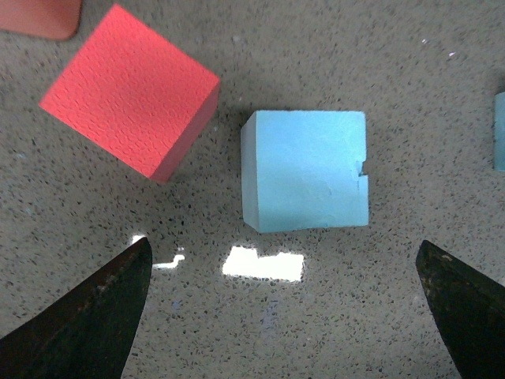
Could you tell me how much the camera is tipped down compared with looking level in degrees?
80
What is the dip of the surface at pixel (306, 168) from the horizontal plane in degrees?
1
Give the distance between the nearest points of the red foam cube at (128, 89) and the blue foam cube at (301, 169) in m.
0.019
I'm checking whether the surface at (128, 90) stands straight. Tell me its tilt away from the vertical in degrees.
88
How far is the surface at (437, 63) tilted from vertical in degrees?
90
